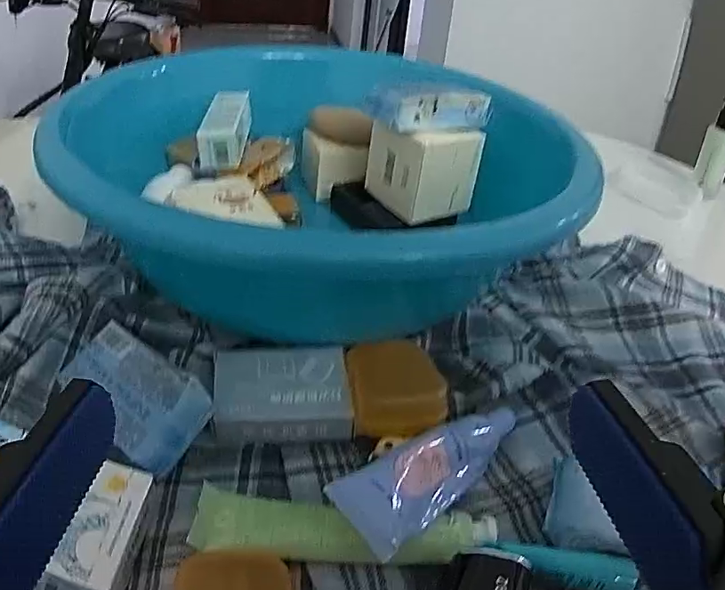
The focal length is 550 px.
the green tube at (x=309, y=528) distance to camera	200 millimeters.
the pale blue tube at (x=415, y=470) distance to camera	206 millimeters.
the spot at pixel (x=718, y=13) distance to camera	1408 millimeters.
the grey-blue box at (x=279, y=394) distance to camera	244 millimeters.
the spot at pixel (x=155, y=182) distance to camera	336 millimeters.
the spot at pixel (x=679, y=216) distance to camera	485 millimeters.
